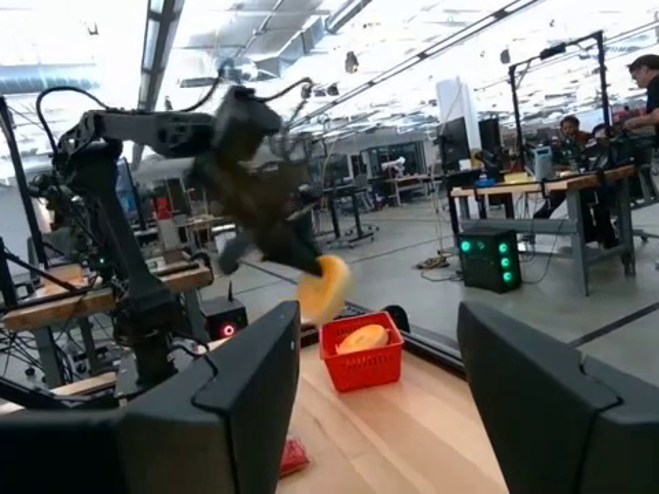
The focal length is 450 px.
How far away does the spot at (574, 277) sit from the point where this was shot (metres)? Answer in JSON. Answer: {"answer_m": 3.288}
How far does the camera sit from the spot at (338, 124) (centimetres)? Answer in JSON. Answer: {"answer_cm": 538.5}
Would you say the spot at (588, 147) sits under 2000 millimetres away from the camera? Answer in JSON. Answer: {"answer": false}
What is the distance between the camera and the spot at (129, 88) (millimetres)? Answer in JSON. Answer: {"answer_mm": 4418}
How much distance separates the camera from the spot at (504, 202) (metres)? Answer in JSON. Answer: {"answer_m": 3.535}
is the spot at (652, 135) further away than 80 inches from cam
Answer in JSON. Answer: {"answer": true}
